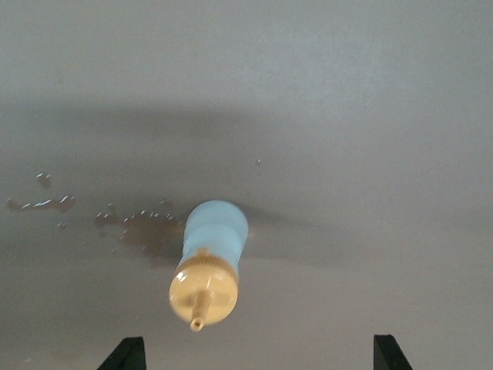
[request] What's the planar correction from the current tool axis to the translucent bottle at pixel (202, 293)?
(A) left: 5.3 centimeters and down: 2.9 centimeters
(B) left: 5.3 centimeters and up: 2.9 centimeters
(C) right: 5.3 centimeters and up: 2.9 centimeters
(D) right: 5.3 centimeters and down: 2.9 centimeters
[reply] (A)
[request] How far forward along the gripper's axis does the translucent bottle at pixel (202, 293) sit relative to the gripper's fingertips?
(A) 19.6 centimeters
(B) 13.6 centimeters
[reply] (B)
